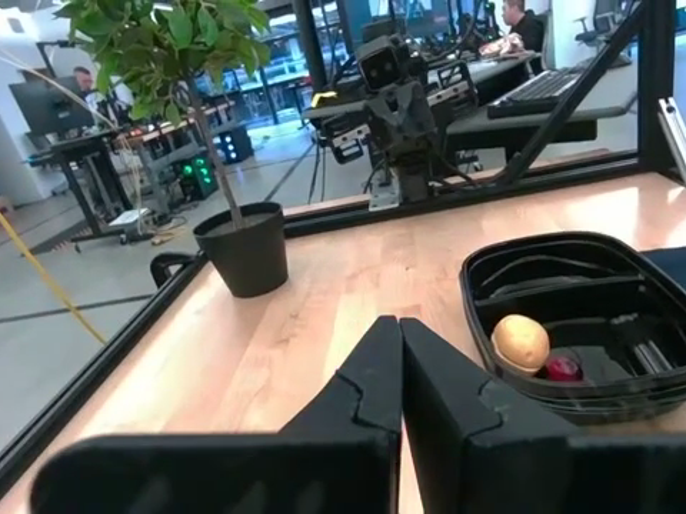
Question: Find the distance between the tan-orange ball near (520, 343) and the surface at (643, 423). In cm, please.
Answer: 9.2 centimetres

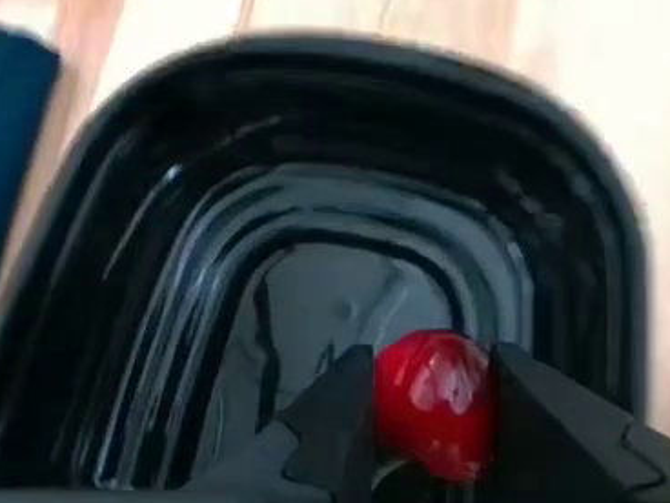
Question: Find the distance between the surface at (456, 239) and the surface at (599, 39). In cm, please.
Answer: 9.3 centimetres

